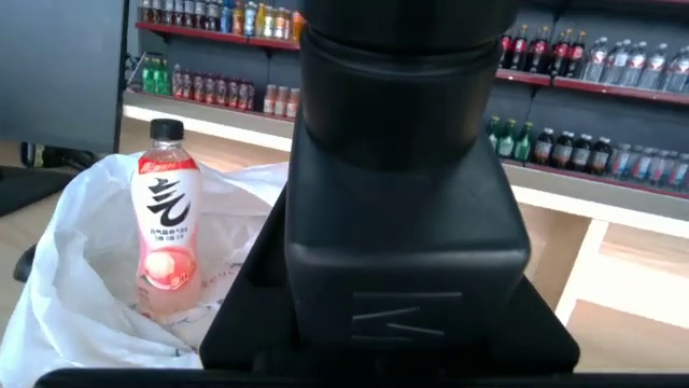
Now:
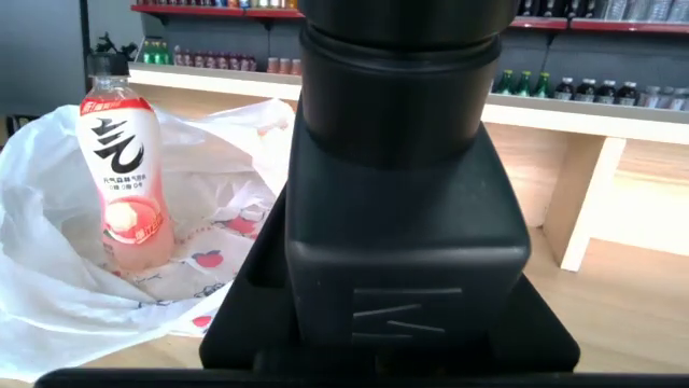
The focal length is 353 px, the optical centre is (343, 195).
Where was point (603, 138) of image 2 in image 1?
[590, 219]
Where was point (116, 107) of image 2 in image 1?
[172, 168]
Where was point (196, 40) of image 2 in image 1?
[196, 60]
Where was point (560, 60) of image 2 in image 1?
[542, 112]
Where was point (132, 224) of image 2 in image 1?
[170, 272]
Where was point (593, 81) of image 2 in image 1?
[572, 134]
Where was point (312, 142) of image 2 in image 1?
on the gripper
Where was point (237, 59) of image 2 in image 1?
[236, 83]
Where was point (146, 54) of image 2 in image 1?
[146, 69]
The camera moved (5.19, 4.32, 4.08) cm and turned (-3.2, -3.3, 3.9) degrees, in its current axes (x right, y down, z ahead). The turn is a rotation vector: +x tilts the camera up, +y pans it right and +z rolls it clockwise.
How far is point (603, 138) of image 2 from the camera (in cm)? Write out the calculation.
In image 1: (590, 219)
Lens distortion: small
Without the rotation = (590, 219) rotated by (3.2, 3.3, -3.9) degrees = (622, 182)
Parallax in y = 182 − 138 = 44 px
Pixels from centre = 182 − 195 = -13 px
Depth = (focal length × move down − pixels from centre × move ahead) ÷ parallax = (353 × 4.32 − (-13) × 4.08) ÷ 44 = (1524.96 − (-53.04)) ÷ 44 = 1578 ÷ 44 = 35.9 cm
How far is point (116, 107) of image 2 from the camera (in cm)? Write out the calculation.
In image 1: (172, 168)
Lens distortion: small
Without the rotation = (172, 168) rotated by (3.2, 3.3, -3.9) degrees = (194, 160)
Parallax in x = 194 − 116 = 78 px
Pixels from centre = 194 − 343 = -149 px
Depth = (focal length × move right − pixels from centre × move ahead) ÷ parallax = (353 × 5.19 − (-149) × 4.08) ÷ 78 = (1832.07 − (-607.92)) ÷ 78 = 2439.99 ÷ 78 = 31.3 cm
